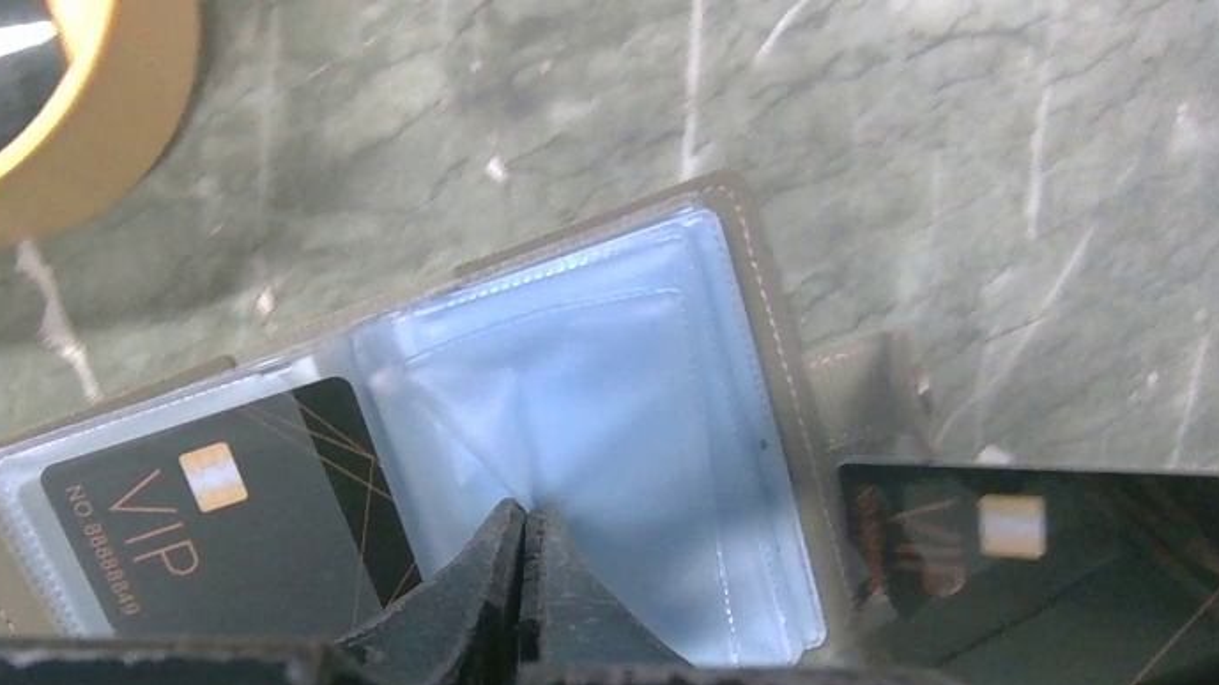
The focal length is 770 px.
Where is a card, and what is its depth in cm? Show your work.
Pixel: (230, 517)
Opposite edges: (91, 582), (388, 489)
Apparent size = √((388 − 91)² + (582 − 489)²) = 311 px
Real size ≈ 5.6 cm
Depth = focal length × real size / apparent size = 770 × 5.6 / 311 = 13.9 cm
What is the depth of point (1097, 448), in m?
0.173
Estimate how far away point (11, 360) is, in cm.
13.8
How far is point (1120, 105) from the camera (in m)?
0.159
